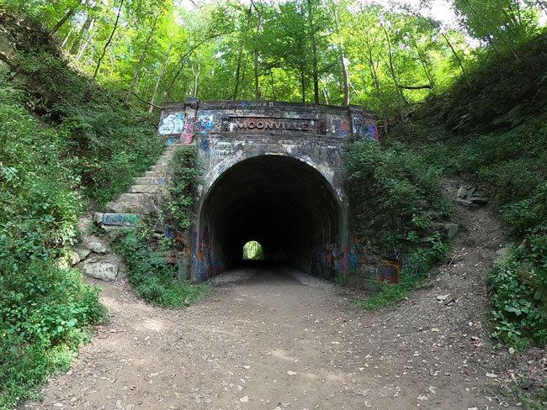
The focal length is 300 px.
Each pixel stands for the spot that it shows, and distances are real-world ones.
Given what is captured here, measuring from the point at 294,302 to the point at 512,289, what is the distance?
4717mm

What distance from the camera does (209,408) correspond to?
9.55ft

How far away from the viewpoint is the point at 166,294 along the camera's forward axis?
5980mm

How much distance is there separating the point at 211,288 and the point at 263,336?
440cm

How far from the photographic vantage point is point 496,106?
901cm

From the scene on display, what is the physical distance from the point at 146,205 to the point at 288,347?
4432 millimetres

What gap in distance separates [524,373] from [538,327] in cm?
69

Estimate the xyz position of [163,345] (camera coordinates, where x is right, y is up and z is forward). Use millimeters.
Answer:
(-1521, -1953, 4125)

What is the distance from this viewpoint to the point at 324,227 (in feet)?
38.3

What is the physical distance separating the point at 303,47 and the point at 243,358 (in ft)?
42.7

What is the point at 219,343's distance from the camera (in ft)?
14.9

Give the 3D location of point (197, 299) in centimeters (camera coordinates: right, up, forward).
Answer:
(-179, -223, 701)

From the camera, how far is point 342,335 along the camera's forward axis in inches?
198

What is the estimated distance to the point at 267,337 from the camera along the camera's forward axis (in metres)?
4.95

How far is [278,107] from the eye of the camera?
10.2 meters

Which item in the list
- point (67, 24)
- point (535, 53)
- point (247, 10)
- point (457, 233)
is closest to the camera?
point (457, 233)

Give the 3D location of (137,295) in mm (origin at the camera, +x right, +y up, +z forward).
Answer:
(-2543, -1692, 5570)

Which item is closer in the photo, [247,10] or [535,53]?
[535,53]

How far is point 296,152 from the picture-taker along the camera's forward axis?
9883 mm

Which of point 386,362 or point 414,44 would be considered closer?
point 386,362

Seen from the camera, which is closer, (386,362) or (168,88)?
(386,362)

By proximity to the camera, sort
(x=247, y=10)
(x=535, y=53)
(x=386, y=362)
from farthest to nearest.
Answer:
(x=247, y=10) > (x=535, y=53) > (x=386, y=362)

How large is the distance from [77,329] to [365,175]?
7730 mm
